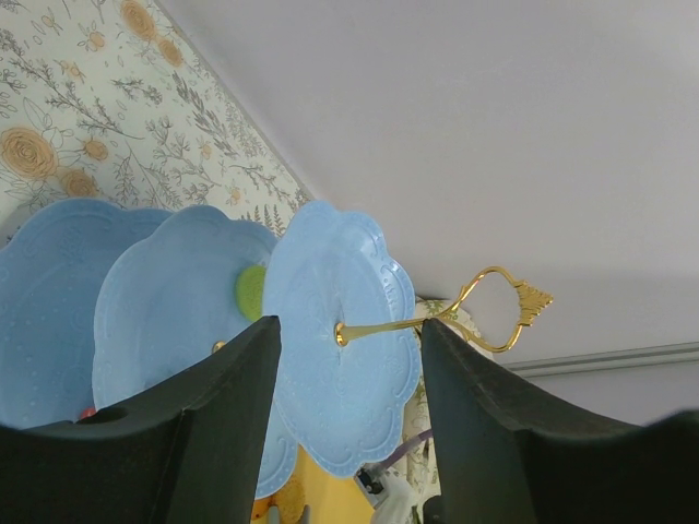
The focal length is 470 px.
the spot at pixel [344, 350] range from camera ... 27.8 centimeters
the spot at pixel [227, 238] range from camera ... 34.4 centimeters
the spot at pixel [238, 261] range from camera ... 35.4 centimeters
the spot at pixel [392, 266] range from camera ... 32.6 centimeters
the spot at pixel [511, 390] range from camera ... 8.6 centimeters
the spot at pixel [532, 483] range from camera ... 5.4 centimeters
